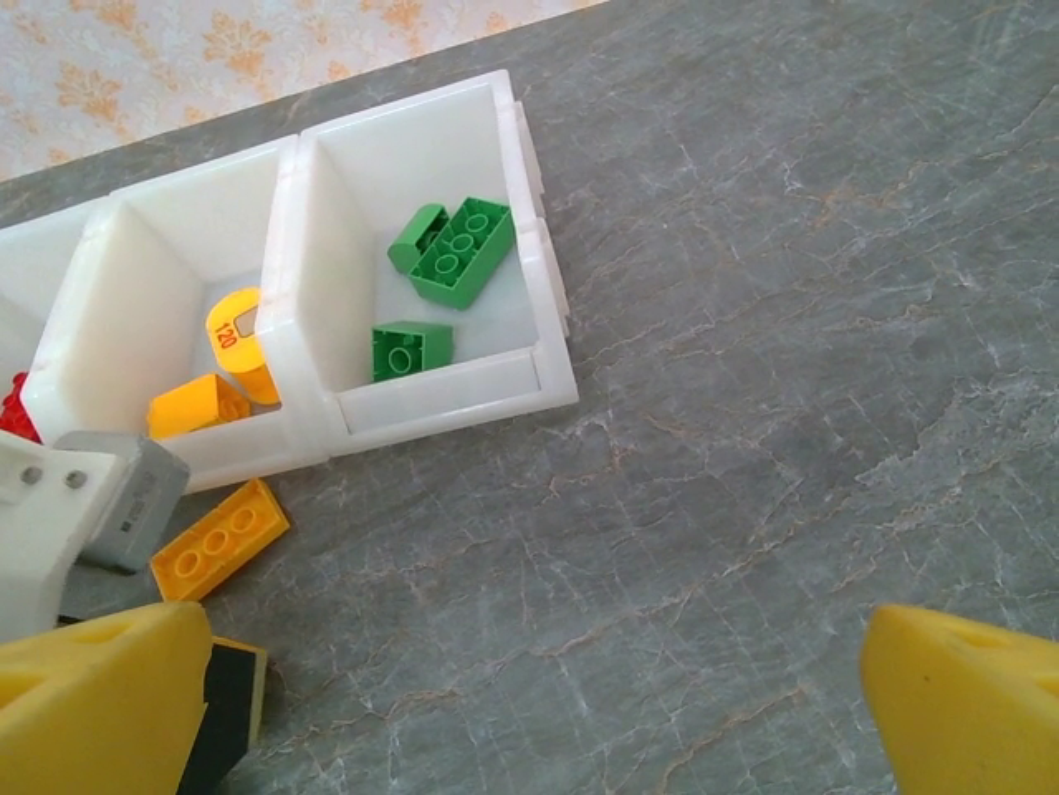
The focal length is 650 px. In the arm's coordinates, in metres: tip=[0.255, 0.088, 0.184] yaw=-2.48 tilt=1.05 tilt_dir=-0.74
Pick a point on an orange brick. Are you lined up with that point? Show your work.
Orange brick: pixel (204, 555)
Spot straight below the gripper: (667, 738)
Offset right in the picture ≈ -0.211 m
Offset up in the picture ≈ 0.081 m
Picture right, in the arm's axes = (cos(yaw), sin(yaw)) = (cos(-2.48), sin(-2.48)) = (-0.789, -0.614)
Picture up, in the arm's axes = (-sin(yaw), cos(yaw)) = (0.614, -0.789)
Move = offset right × picture right + offset up × picture up = -0.211 × (-0.789, -0.614) + 0.081 × (0.614, -0.789) = (0.216, 0.066) m
Target = tip + move = (0.255, 0.088) + (0.216, 0.066) = (0.471, 0.154) m
Length of the move = √(0.216² + 0.066²) = 0.226 m
Lined up (within 0.02 m)? 0.226 ≥ 0.02, so no
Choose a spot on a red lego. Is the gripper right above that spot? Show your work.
Red lego: pixel (9, 418)
Spot straight below the gripper: (667, 738)
Offset right in the picture ≈ -0.359 m
Offset up in the picture ≈ 0.168 m
Picture right, in the arm's axes = (cos(yaw), sin(yaw)) = (cos(-2.48), sin(-2.48)) = (-0.789, -0.614)
Picture up, in the arm's axes = (-sin(yaw), cos(yaw)) = (0.614, -0.789)
Move = offset right × picture right + offset up × picture up = -0.359 × (-0.789, -0.614) + 0.168 × (0.614, -0.789) = (0.386, 0.088) m
Target = tip + move = (0.255, 0.088) + (0.386, 0.088) = (0.641, 0.176) m
Length of the move = √(0.386² + 0.088²) = 0.396 m
Lined up (within 0.02 m)? 0.396 ≥ 0.02, so no
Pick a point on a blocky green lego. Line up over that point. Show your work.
Blocky green lego: pixel (469, 249)
Spot straight below the gripper: (667, 738)
Offset right in the picture ≈ -0.080 m
Offset up in the picture ≈ 0.237 m
Picture right, in the arm's axes = (cos(yaw), sin(yaw)) = (cos(-2.48), sin(-2.48)) = (-0.789, -0.614)
Picture up, in the arm's axes = (-sin(yaw), cos(yaw)) = (0.614, -0.789)
Move = offset right × picture right + offset up × picture up = -0.080 × (-0.789, -0.614) + 0.237 × (0.614, -0.789) = (0.209, -0.138) m
Target = tip + move = (0.255, 0.088) + (0.209, -0.138) = (0.464, -0.050) m
Length of the move = √(0.209² + (-0.138)²) = 0.250 m
Lined up before the move (within 0.02 m)? 0.250 ≥ 0.02, so no
